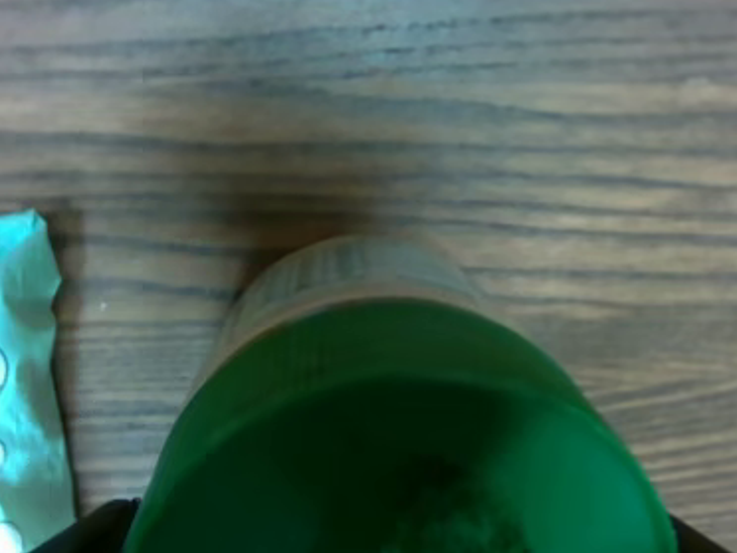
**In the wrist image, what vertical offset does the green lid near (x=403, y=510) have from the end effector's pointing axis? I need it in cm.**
Approximately 2.6 centimeters up.

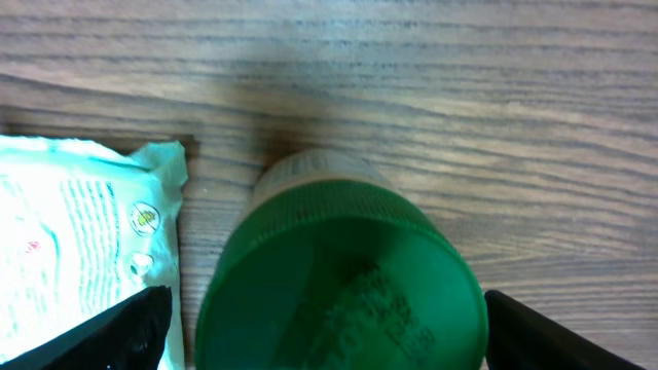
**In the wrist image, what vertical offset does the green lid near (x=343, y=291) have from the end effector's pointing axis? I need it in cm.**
Approximately 2.2 centimeters up.

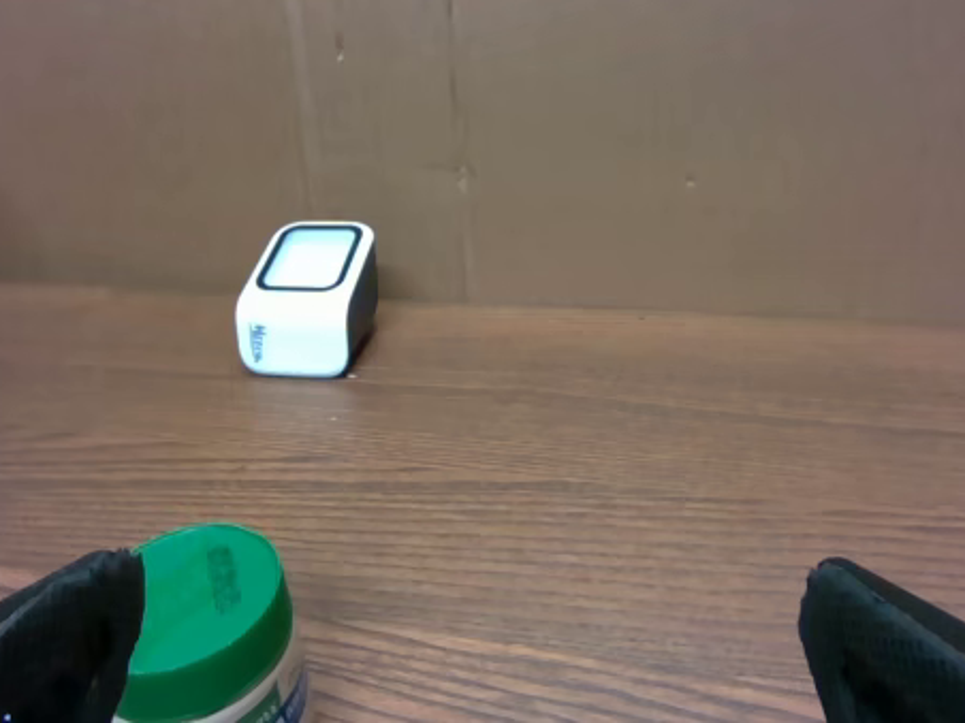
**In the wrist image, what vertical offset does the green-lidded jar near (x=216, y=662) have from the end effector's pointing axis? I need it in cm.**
Approximately 10.8 centimeters down.

